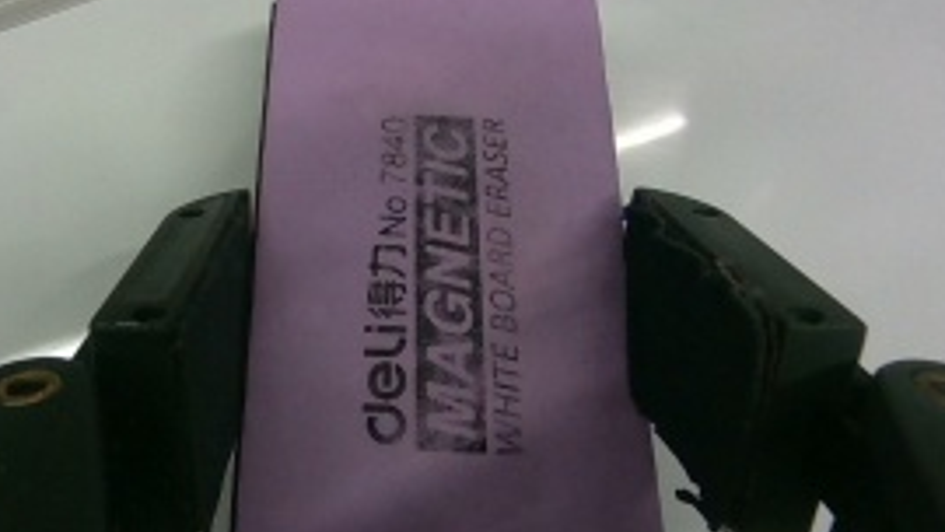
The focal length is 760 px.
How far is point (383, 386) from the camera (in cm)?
8.4
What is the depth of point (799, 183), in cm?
13.8
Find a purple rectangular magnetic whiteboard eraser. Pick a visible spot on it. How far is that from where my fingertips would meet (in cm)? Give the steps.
Where the fingertips would meet: pixel (432, 275), depth ≈ 11.4 cm
Purple rectangular magnetic whiteboard eraser: pixel (446, 512), depth ≈ 7.8 cm
Ahead = object depth - fingertip depth = 7.8 - 11.4 = -3.6 cm
Right of the fingertips ≈ -0.2 cm
Down from the fingertips ≈ 2.2 cm
Straight-line distance = sqrt(ahead^2 + right^2 + down^2) = sqrt((-3.6)^2 + (-0.2)^2 + 2.2^2) = 4.2 cm
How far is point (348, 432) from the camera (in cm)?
8.1
